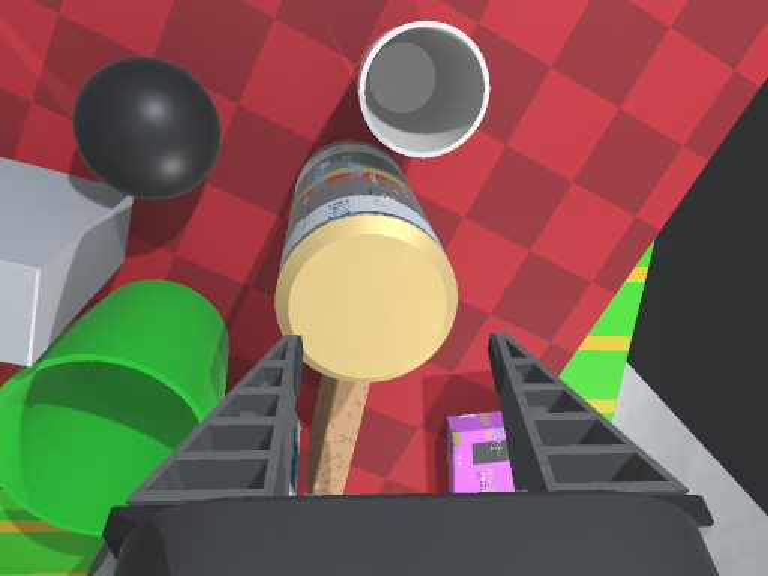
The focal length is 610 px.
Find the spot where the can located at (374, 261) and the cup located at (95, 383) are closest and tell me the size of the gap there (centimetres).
5.7 cm

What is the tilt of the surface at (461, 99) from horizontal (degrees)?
86 degrees

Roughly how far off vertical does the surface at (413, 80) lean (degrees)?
90 degrees

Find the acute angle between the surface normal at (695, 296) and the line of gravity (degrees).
90 degrees

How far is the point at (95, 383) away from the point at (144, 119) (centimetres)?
15.0 cm

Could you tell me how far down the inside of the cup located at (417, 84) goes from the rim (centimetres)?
6.9 cm

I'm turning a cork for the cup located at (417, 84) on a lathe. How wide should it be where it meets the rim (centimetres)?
4.2 cm

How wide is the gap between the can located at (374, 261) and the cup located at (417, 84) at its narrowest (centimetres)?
0.9 cm

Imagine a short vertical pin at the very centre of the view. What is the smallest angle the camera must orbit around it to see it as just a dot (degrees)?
23 degrees

